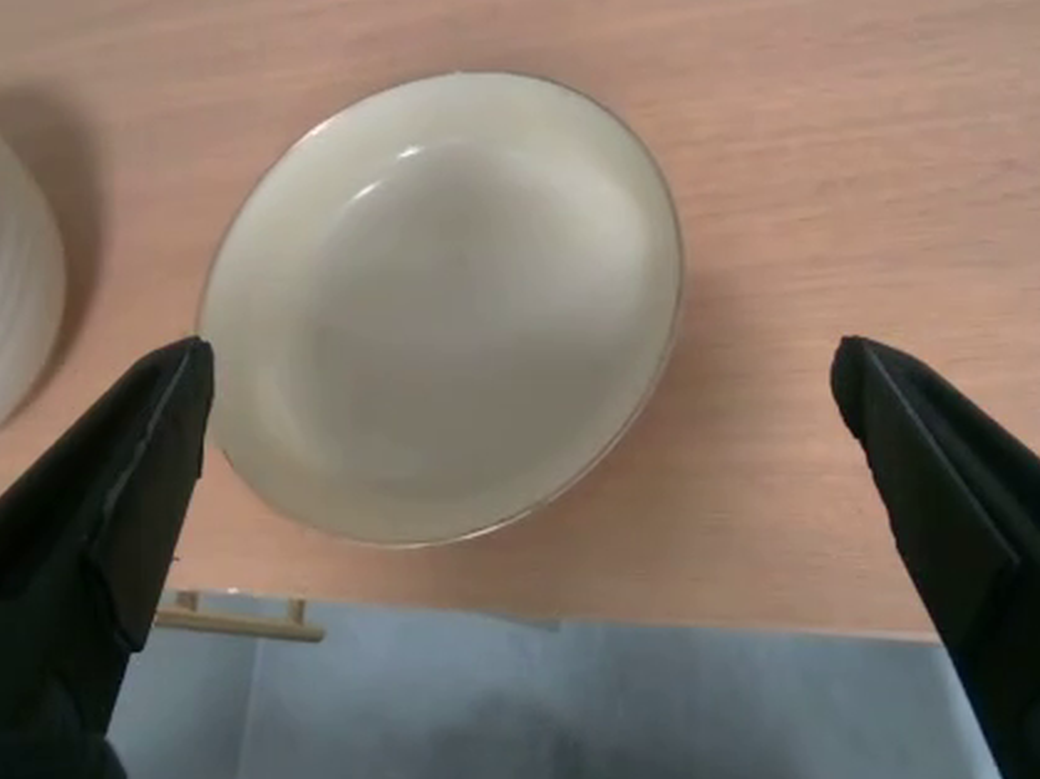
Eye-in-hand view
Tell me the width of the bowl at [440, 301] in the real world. 0.155 meters
